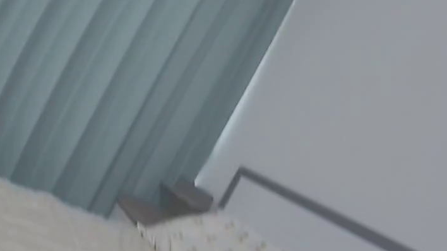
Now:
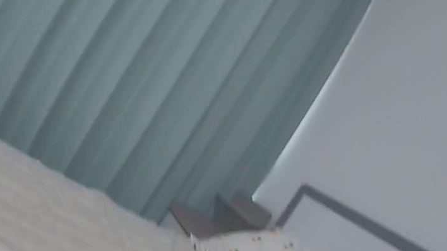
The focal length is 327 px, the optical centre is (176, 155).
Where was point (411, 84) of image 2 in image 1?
[335, 66]
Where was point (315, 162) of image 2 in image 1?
[251, 145]
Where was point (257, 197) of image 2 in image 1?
[198, 181]
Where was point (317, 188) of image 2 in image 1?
[253, 170]
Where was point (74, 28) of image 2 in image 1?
[7, 36]
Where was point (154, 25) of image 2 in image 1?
[86, 26]
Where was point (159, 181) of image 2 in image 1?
[103, 177]
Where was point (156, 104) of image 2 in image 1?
[94, 103]
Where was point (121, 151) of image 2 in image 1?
[64, 151]
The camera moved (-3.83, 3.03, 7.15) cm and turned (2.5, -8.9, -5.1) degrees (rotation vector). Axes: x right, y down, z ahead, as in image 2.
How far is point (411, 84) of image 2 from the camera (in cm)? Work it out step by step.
In image 1: (335, 66)
Lens distortion: too large to triangulate
Estimated depth: about 116.2 cm
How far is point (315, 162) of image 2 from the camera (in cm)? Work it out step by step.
In image 1: (251, 145)
Lens distortion: too large to triangulate
Estimated depth: about 144.9 cm
